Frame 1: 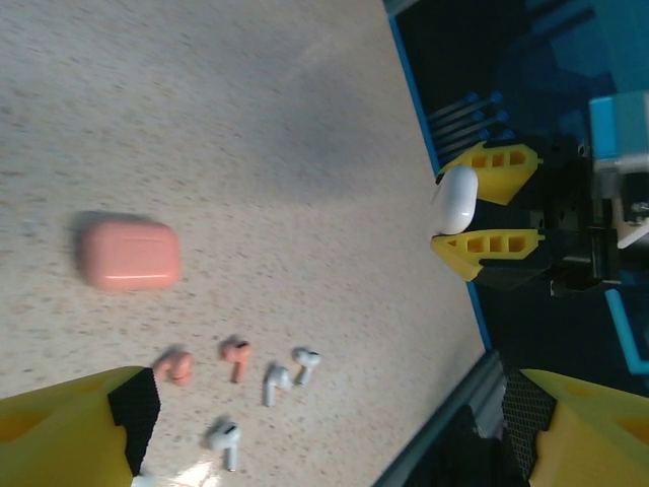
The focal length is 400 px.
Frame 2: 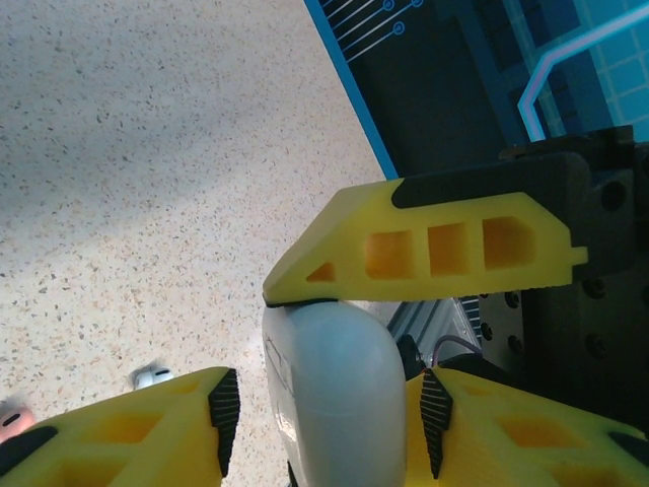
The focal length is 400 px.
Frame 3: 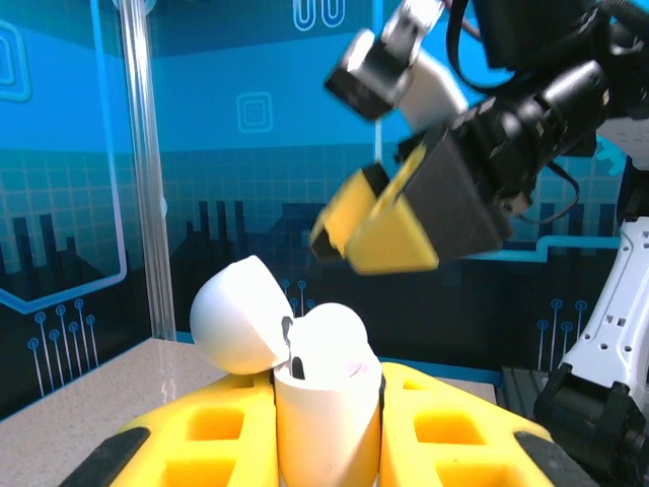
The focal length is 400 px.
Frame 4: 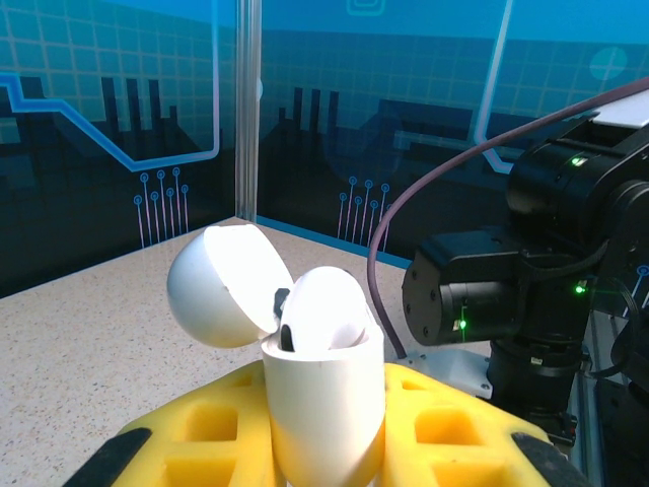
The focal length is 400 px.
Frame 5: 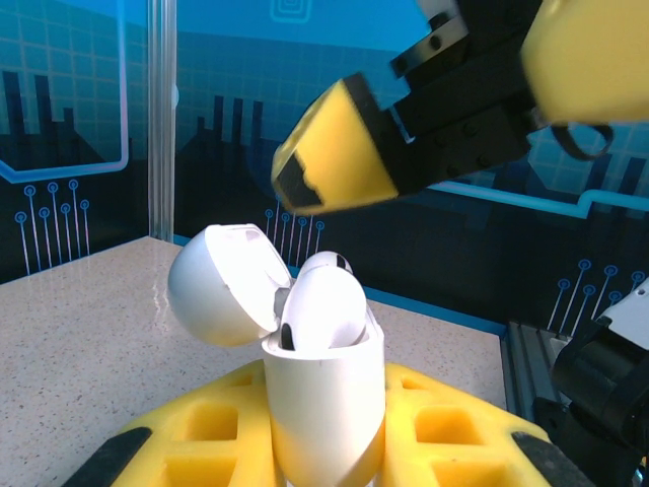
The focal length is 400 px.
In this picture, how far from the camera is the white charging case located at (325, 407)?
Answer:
0.060 metres.
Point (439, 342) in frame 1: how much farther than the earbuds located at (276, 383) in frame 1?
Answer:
0.259 metres.
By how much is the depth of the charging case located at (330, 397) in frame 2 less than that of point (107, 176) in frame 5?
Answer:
0.666 metres.
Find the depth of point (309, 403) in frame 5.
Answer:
0.060 metres.
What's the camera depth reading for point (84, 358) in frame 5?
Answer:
0.447 metres.
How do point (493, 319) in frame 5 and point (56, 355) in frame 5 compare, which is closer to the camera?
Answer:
Point (56, 355) in frame 5.
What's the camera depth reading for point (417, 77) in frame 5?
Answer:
0.182 metres.
